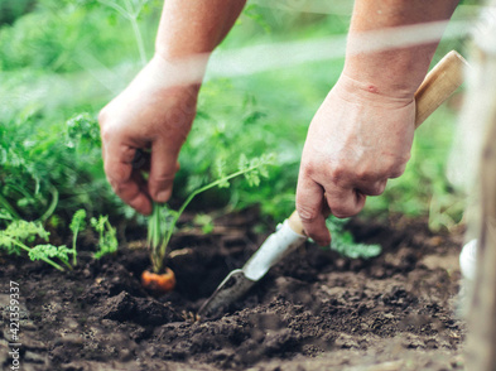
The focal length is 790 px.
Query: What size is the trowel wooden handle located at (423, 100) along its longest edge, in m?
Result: 0.190 meters
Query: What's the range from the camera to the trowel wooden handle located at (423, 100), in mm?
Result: 627 millimeters
